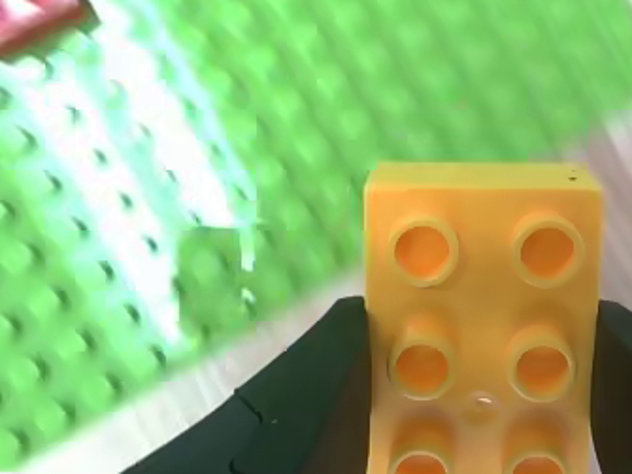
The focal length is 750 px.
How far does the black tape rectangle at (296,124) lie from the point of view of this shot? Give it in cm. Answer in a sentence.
I can't spot any black tape rectangle.
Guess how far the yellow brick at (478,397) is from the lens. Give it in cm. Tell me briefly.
Depth: 10.1cm.
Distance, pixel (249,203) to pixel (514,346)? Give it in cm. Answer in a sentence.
My estimate is 16.3cm.
